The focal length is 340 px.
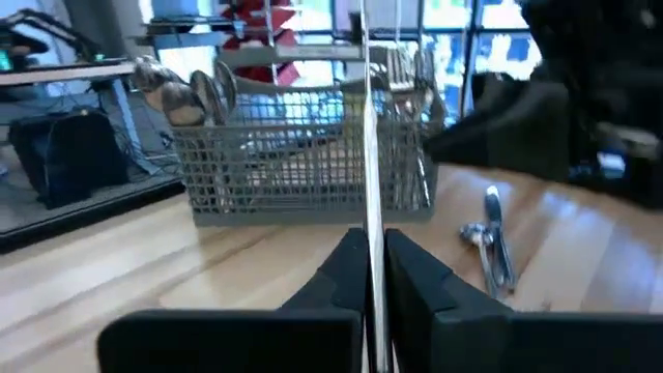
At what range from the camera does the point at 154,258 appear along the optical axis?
0.382m

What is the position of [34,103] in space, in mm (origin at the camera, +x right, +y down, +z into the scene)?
(-1906, -553, 2109)

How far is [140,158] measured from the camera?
2443mm

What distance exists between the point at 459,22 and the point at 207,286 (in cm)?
313.5

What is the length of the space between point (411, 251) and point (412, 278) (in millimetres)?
16

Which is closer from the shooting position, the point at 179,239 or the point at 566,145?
the point at 566,145

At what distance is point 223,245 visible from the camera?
0.406 meters

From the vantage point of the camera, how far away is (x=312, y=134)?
0.384 m

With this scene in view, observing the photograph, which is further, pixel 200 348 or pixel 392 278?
pixel 392 278

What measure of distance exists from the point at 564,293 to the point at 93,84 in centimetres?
272.1

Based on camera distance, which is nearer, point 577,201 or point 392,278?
point 392,278

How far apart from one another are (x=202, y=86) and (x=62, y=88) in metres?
2.474

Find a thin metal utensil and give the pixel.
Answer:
[370,155]

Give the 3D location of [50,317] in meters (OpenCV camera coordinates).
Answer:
(-0.263, 0.118, 0.306)

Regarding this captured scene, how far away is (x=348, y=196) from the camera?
423mm

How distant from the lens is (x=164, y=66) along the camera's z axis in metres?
0.336

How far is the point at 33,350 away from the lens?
27.5 centimetres

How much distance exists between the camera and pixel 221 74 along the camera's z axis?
39.0 cm
